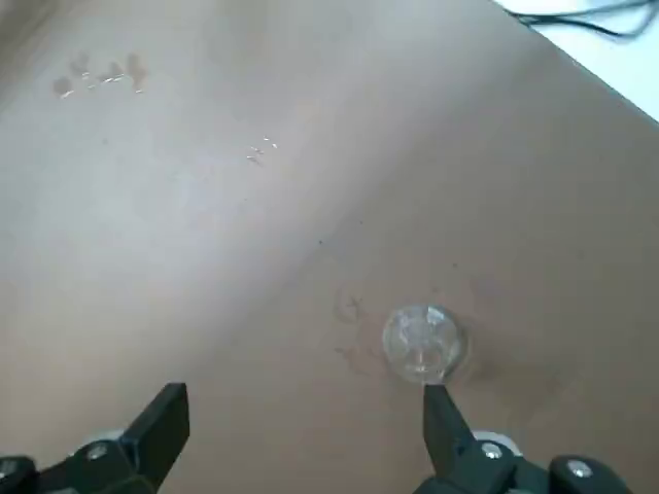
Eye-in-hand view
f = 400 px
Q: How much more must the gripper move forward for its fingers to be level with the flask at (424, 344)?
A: ~30.0 centimeters
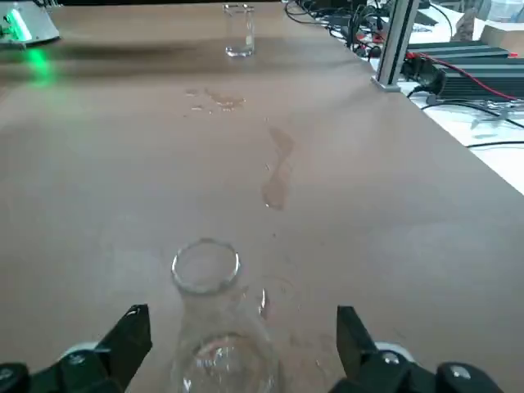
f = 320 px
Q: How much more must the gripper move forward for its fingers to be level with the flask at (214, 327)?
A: ~12.4 centimeters
